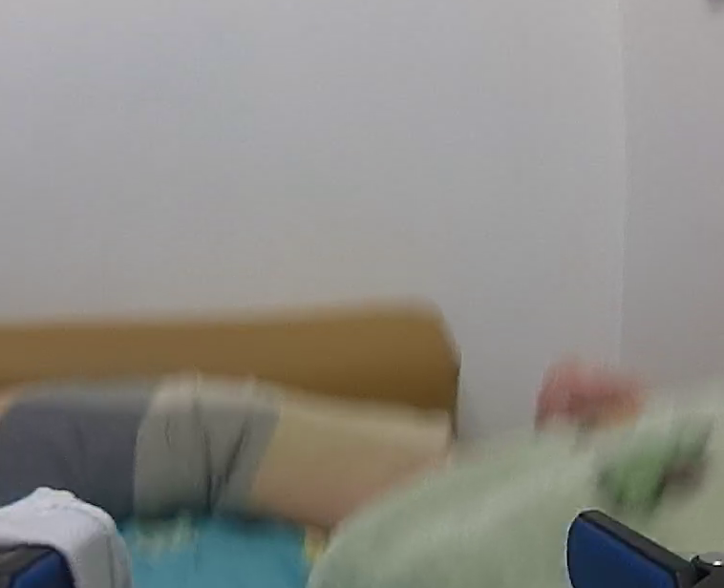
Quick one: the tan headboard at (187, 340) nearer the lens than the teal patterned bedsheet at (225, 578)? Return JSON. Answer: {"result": false}
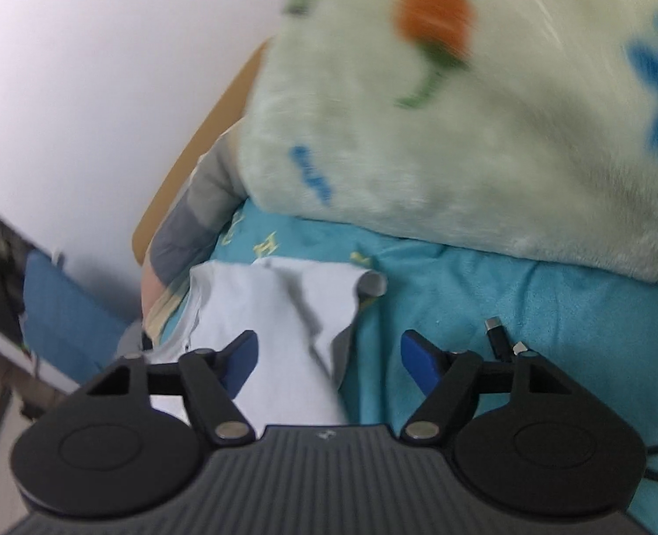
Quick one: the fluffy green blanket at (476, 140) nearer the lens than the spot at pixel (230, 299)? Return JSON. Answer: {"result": true}
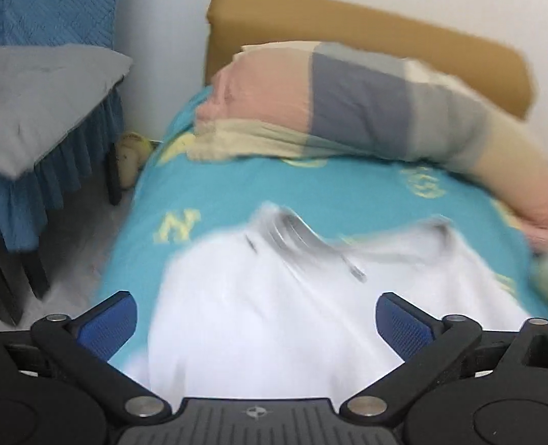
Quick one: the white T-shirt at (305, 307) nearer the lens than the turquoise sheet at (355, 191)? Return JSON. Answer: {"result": true}
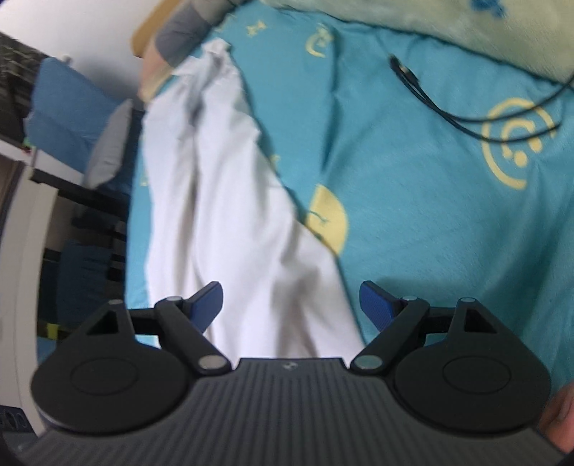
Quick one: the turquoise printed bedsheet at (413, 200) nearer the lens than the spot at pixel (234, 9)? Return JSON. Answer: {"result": true}
